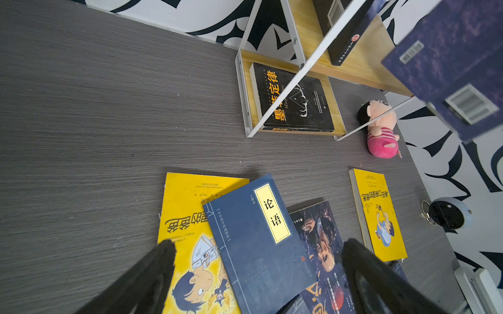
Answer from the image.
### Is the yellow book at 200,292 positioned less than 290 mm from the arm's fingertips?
Yes.

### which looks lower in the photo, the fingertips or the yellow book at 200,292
The yellow book at 200,292.

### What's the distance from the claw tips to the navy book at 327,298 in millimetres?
334 mm.

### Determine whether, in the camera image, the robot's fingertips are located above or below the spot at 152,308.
Above.

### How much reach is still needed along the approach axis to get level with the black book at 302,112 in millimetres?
346 mm.

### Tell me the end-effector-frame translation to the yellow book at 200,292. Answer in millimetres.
80 mm left, 191 mm down and 76 mm forward.

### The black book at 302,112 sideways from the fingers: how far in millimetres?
112 mm right.

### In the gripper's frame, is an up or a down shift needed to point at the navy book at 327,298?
Down.

